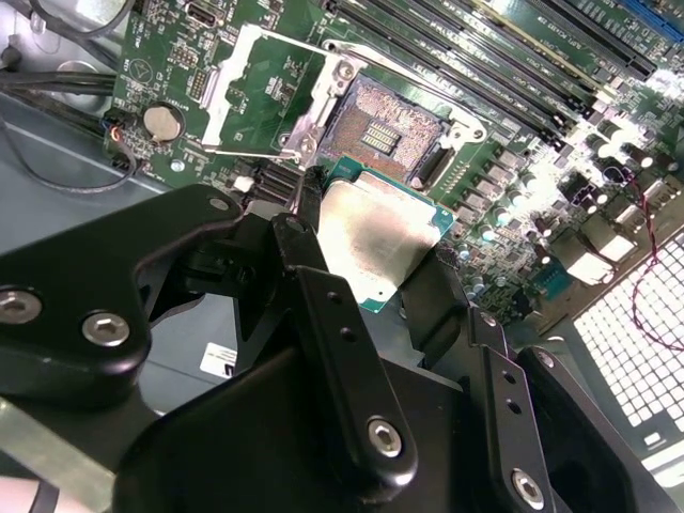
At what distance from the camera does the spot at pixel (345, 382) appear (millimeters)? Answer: 70
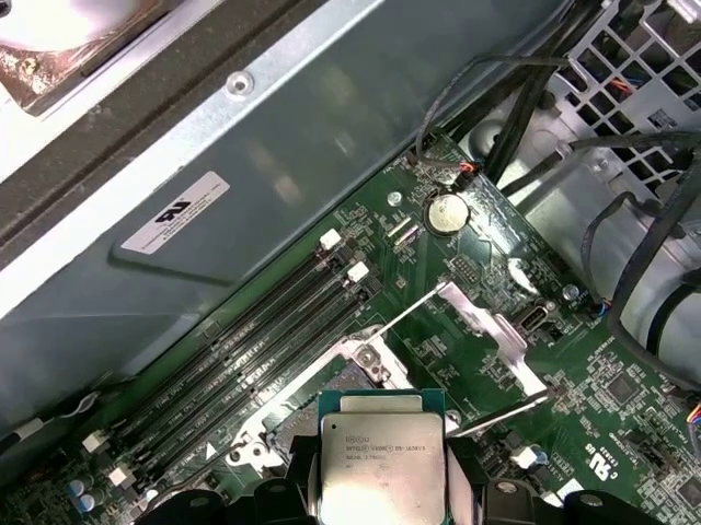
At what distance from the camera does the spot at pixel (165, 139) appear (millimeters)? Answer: 76
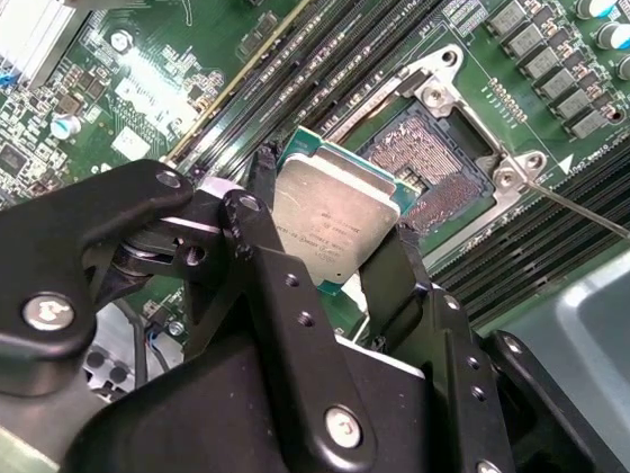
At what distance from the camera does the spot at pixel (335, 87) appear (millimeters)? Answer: 171
